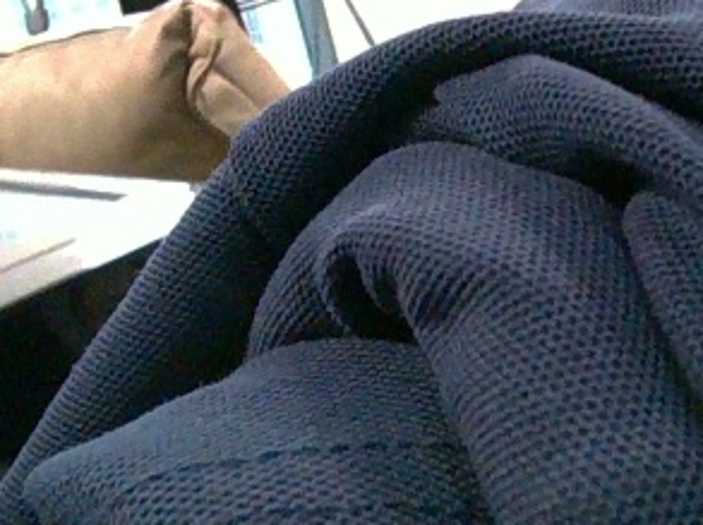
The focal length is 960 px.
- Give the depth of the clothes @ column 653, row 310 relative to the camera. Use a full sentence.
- The camera's distance to the clothes @ column 653, row 310 comes out to 6.5 cm.
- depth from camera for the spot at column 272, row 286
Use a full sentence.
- The spot at column 272, row 286 has a depth from the camera of 8.8 cm.
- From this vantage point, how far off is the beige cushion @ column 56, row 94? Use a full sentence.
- The z-distance from the camera to the beige cushion @ column 56, row 94 is 77.1 cm.
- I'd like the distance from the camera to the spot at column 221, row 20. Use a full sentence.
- The depth of the spot at column 221, row 20 is 69.8 cm.
